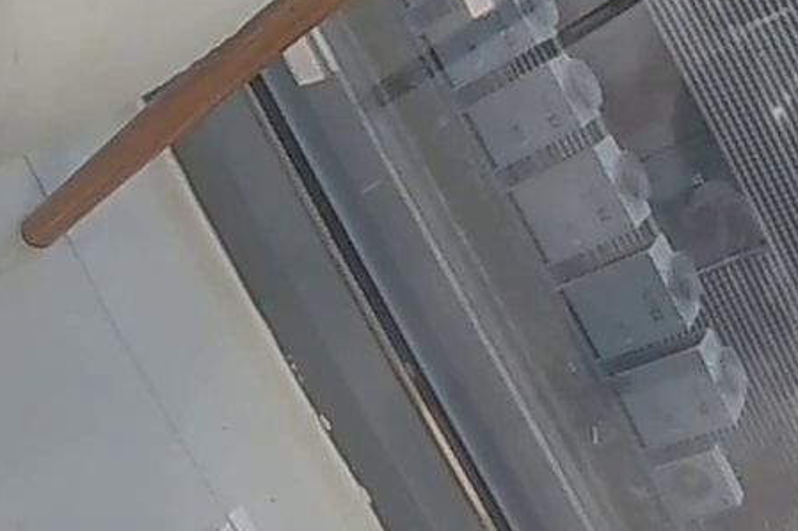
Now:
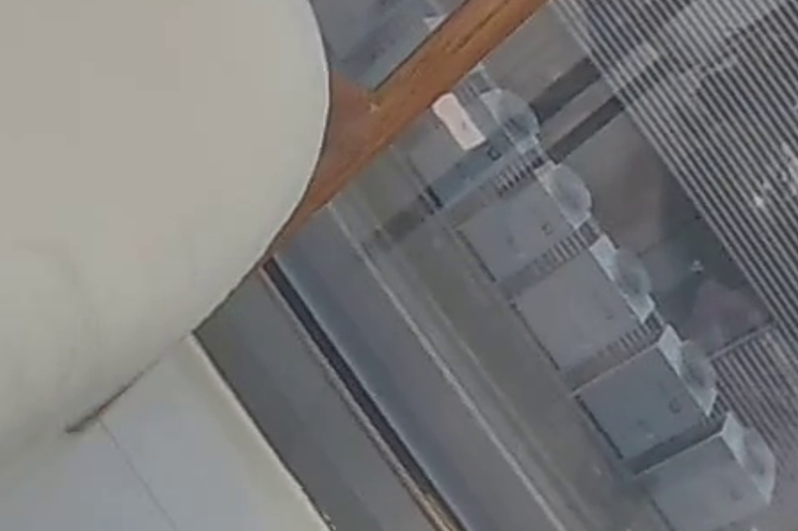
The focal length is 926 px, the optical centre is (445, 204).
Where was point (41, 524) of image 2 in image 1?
out of view
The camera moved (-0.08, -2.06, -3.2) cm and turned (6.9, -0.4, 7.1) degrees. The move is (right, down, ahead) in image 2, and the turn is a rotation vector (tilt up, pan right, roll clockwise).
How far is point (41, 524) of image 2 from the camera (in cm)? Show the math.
In image 1: out of view, so can't triangulate
Depth by eye ≈ 62.9 cm
